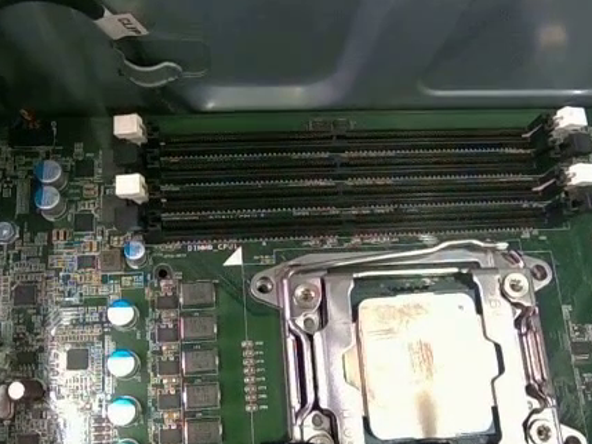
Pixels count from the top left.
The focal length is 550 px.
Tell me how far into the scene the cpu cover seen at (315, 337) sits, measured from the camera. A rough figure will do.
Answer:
Maybe 7 inches.
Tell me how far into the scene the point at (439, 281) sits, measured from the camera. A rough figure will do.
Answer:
Maybe 7 inches.
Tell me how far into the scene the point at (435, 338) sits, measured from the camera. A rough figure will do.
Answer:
Maybe 7 inches.
